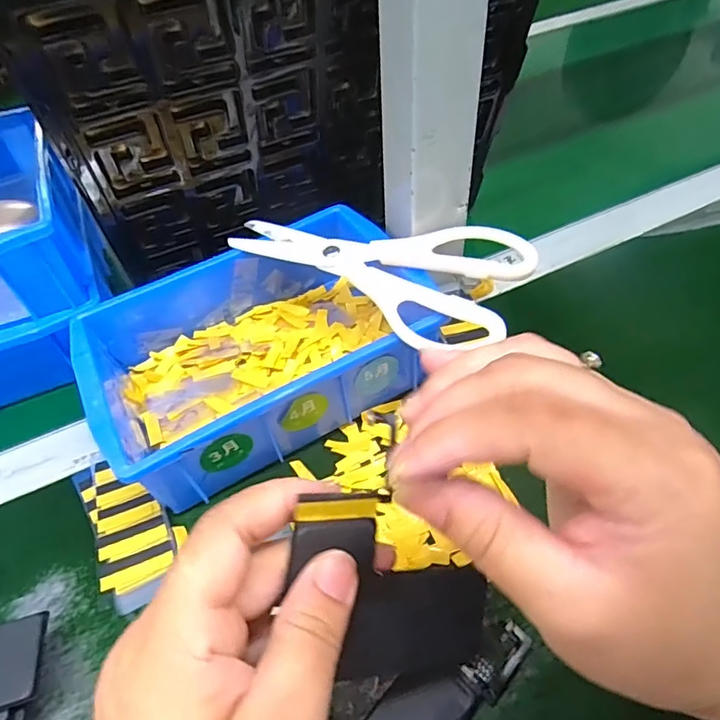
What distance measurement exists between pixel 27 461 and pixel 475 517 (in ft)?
1.000

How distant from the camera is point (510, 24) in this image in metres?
0.328

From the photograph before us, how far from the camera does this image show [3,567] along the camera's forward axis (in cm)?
28.4

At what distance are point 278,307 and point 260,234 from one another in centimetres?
5.4

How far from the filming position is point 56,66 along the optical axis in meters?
0.241

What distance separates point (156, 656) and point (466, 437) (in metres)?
0.093

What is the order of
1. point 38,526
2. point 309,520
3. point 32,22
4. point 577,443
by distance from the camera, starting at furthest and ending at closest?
1. point 38,526
2. point 32,22
3. point 309,520
4. point 577,443

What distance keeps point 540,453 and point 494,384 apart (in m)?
0.028

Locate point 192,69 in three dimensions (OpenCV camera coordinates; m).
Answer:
(-0.085, -0.147, 0.265)

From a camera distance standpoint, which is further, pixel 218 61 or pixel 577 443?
pixel 218 61

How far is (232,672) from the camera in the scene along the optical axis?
0.439 ft

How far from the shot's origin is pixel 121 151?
291 mm

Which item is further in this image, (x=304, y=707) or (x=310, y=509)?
(x=310, y=509)

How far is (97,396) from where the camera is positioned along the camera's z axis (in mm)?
278

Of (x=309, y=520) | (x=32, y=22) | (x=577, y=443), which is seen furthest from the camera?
(x=32, y=22)

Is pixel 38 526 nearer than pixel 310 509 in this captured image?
No

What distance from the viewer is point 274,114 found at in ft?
1.027

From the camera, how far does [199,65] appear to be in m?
0.265

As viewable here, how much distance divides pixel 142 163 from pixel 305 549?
0.807 feet

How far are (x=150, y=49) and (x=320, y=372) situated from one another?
0.579ft

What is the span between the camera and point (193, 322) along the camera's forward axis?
368mm

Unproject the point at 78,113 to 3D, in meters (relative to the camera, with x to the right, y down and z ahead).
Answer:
(-0.141, -0.123, 0.261)

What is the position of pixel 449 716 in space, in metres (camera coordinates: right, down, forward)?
(0.036, 0.141, 0.207)
